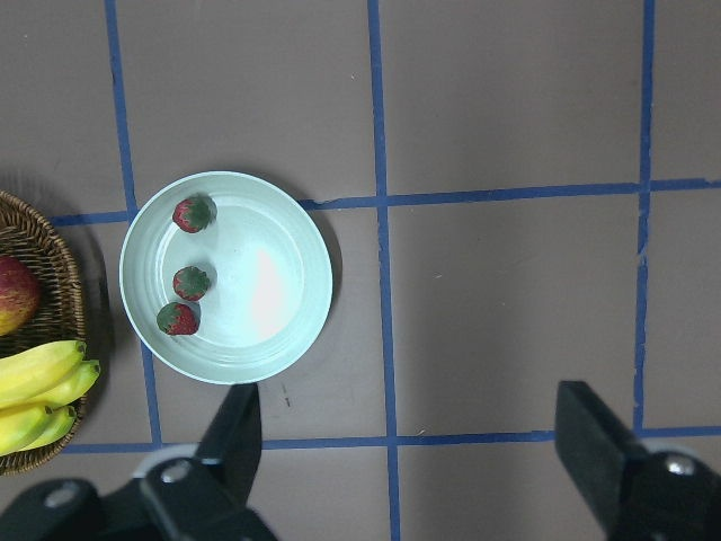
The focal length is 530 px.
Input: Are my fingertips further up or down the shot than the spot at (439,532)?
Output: up
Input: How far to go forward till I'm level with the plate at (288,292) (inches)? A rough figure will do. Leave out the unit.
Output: 13
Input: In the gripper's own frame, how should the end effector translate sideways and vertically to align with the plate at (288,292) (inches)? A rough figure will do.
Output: left 4, down 2
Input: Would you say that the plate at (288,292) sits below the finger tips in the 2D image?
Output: no
